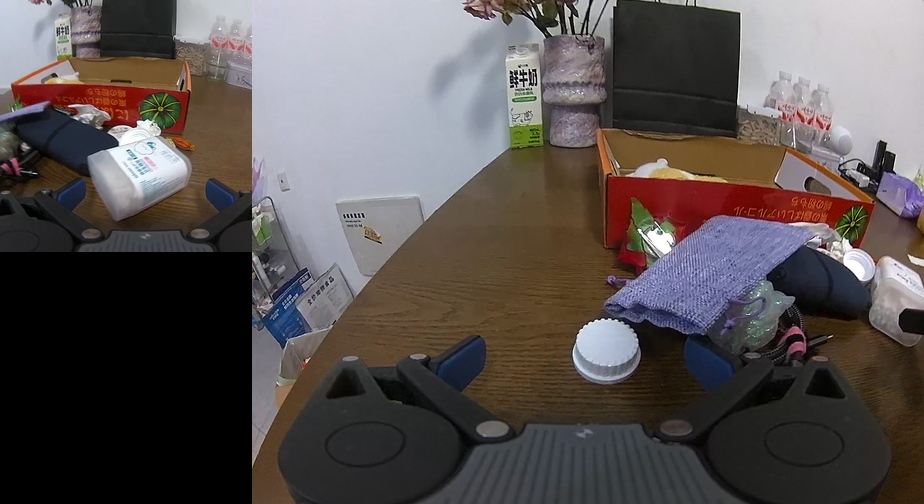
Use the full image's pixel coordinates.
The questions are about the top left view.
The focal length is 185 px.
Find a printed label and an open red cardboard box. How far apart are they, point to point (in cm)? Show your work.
Printed label: at (141, 175), depth ≈ 15.2 cm
Open red cardboard box: at (106, 103), depth ≈ 26.9 cm
Difference in the image plane ≈ 9.9 cm
Depth difference = 26.9 − 15.2 = 11.7 cm
Total distance = √(difference in the image plane² + depth difference²) = √(9.9² + 11.7²) = 15.3 cm
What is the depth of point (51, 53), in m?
0.783
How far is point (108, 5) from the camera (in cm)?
51.3
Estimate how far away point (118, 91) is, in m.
0.256
